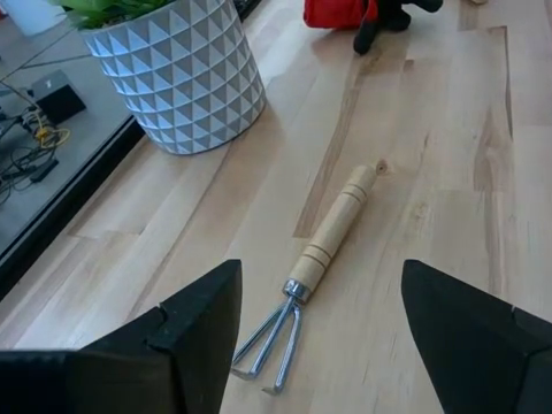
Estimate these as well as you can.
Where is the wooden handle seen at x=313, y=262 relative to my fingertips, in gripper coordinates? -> right 0.3 centimeters, down 4.6 centimeters, forward 9.5 centimeters
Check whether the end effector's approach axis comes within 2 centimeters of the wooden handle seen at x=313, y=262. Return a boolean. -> false
